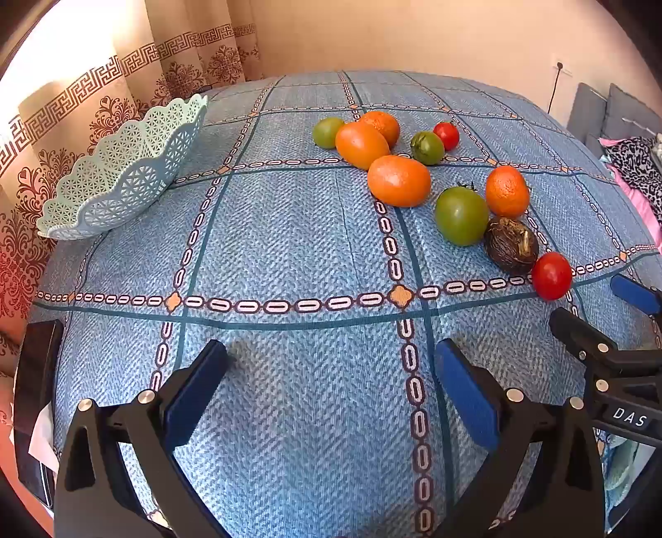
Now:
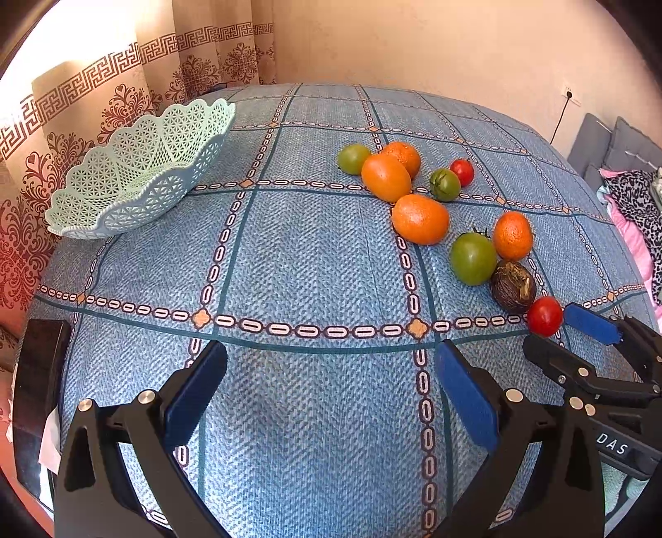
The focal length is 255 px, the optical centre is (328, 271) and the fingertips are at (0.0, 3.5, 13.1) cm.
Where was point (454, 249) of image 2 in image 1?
[438, 206]
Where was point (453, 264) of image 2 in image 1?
[439, 224]
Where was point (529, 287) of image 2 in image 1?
[530, 243]
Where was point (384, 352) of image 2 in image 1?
[362, 324]
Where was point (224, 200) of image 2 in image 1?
[201, 188]
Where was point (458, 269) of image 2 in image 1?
[445, 228]
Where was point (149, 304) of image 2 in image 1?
[129, 293]
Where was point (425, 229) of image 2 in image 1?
[403, 189]
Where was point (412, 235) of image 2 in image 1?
[390, 197]
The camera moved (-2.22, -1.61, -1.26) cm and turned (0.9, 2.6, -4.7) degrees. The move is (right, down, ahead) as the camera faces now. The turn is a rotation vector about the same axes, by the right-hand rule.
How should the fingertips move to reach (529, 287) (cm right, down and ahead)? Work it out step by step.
In image 1: (530, 243)
Lens distortion: too large to triangulate
Estimated depth ~ 13.4 cm
Right of the camera ~ 13.7 cm
Down from the camera ~ 1.1 cm
Offset = (right, down, depth) - fingertips = (13.7, 1.1, 13.4) - (0.0, 3.5, 13.1) = (13.7, -2.4, 0.3) cm
Would the fingertips close on that exact spot? no
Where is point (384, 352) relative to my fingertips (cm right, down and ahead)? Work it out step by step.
In image 1: (362, 324)
Lens distortion: small
With the camera's turn undone = (362, 324) rotated by (-0.9, -2.6, 4.7) degrees = (346, 330)
Shift in x = 346 - 384 = -38 px
Pixels from centre = 346 - 328 = 18 px
Depth = (focal length * move right - pixels from centre * move ahead) / shift = (255 * (-2.22) - 18 * (-1.26)) / (-38) = (-566.1 - (-22.68)) / (-38) = -543.42 / (-38) = 14.3 cm
Right of the camera ~ 3.3 cm
Down from the camera ~ 4.8 cm
Offset = (right, down, depth) - fingertips = (3.3, 4.8, 14.3) - (0.0, 3.5, 13.1) = (3.3, 1.3, 1.2) cm
Would the fingertips close on that exact spot? maybe
